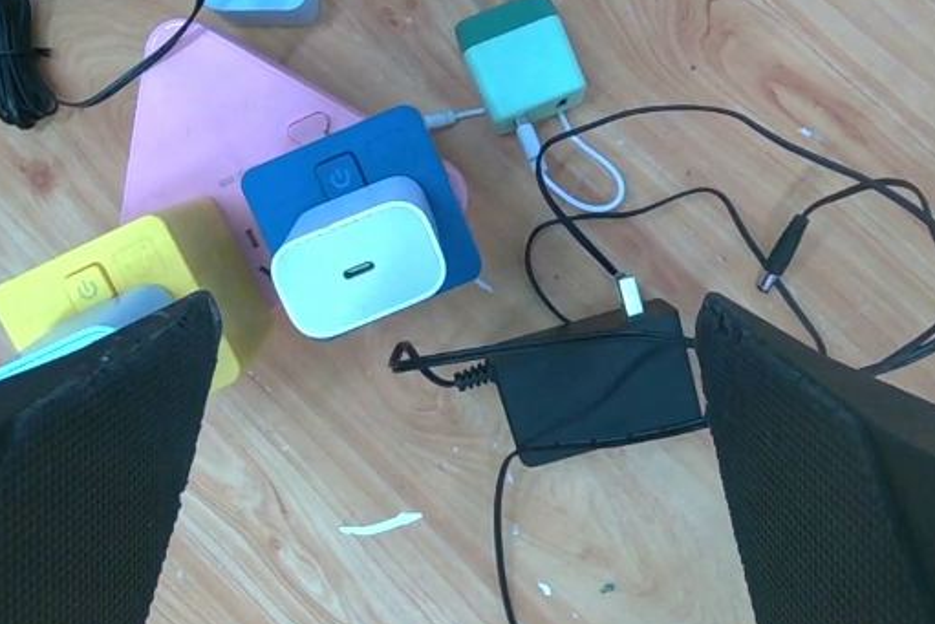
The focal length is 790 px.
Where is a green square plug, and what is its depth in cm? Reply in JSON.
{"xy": [518, 53], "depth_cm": 31.0}
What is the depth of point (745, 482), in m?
0.118
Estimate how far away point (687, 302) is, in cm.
32.8
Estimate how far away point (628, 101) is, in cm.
33.6
